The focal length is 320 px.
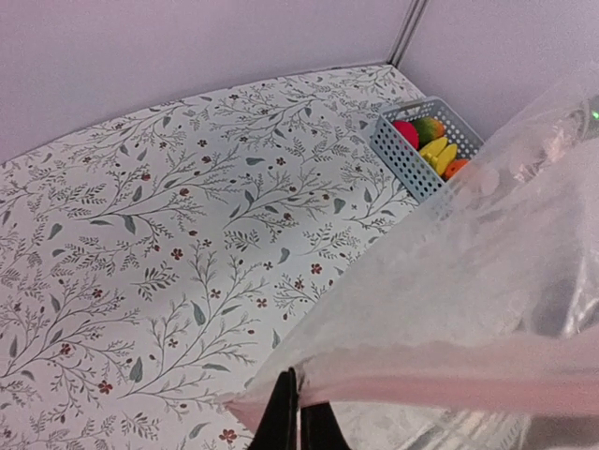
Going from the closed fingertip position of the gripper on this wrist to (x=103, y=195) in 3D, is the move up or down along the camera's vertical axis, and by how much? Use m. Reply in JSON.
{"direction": "up", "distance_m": 0.093}

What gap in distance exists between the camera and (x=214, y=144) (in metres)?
0.535

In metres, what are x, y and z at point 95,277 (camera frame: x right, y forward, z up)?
(-0.278, 0.378, -0.078)

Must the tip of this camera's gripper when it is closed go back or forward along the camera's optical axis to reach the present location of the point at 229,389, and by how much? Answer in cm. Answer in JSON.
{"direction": "forward", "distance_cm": 25.2}

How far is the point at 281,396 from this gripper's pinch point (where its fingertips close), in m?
0.019

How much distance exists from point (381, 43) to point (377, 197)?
513 mm

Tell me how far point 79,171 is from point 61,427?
400 millimetres

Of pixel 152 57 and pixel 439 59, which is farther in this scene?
pixel 439 59

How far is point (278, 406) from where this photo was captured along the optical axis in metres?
0.071

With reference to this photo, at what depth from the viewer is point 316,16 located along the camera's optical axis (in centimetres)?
59.6

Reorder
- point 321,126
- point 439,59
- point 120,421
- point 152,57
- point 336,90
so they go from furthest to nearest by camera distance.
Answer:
point 439,59, point 336,90, point 321,126, point 152,57, point 120,421

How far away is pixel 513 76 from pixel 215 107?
675 millimetres

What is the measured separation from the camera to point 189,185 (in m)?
0.483

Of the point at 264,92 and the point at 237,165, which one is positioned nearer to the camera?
the point at 237,165

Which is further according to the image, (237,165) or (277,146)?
(277,146)

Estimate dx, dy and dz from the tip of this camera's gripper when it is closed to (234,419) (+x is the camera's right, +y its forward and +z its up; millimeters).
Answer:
(-75, 234, -185)

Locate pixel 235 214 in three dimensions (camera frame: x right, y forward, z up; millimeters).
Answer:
(-92, 473, 11)

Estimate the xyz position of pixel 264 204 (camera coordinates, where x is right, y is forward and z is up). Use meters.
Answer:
(-0.050, 0.491, 0.026)

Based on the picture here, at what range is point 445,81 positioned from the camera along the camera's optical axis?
0.747m

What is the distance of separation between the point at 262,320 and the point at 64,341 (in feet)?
0.902

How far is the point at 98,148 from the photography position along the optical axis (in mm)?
486

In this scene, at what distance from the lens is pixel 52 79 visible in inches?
15.38

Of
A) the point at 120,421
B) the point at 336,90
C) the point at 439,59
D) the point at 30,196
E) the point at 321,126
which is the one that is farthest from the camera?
the point at 439,59

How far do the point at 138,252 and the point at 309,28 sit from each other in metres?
0.570

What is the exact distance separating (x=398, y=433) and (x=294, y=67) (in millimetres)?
727

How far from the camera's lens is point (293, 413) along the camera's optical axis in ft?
0.239

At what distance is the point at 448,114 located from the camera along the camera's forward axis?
617mm
